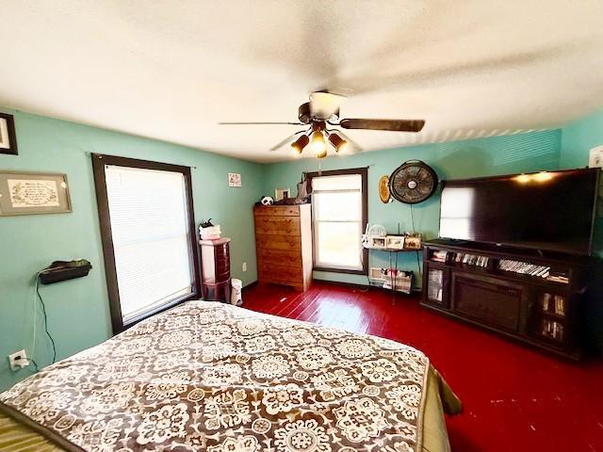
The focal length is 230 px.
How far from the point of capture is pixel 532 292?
2.17 metres

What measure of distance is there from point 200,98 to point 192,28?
0.69m

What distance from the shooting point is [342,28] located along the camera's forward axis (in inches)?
39.4

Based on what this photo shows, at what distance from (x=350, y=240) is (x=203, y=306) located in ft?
8.45

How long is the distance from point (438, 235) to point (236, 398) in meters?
3.10

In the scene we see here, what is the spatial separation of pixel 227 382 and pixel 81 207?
2.06m

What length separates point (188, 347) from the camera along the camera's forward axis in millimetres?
1413

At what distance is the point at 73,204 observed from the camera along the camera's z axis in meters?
2.00

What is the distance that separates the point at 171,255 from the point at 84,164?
49.7 inches

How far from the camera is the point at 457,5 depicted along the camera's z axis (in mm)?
895

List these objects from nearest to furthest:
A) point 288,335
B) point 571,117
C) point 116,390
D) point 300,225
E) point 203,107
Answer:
point 116,390, point 288,335, point 203,107, point 571,117, point 300,225

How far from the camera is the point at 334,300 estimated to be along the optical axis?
3408 mm

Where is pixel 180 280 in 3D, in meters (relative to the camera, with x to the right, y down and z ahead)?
(-1.56, 0.70, 2.99)

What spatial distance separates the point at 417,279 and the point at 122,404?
11.3ft

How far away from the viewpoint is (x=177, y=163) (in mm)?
2854

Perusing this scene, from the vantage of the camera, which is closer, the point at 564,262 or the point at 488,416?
the point at 488,416

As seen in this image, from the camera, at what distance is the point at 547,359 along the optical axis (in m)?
2.06

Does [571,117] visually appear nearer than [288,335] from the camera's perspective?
No

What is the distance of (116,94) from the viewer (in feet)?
5.06

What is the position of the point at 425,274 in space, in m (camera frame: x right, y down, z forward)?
(1.60, 0.63, 2.99)

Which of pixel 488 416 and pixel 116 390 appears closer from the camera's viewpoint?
pixel 116 390

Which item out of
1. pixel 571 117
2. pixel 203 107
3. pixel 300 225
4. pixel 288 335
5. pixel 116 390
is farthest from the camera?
pixel 300 225

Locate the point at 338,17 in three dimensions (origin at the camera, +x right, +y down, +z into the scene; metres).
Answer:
(0.15, -0.84, 0.94)
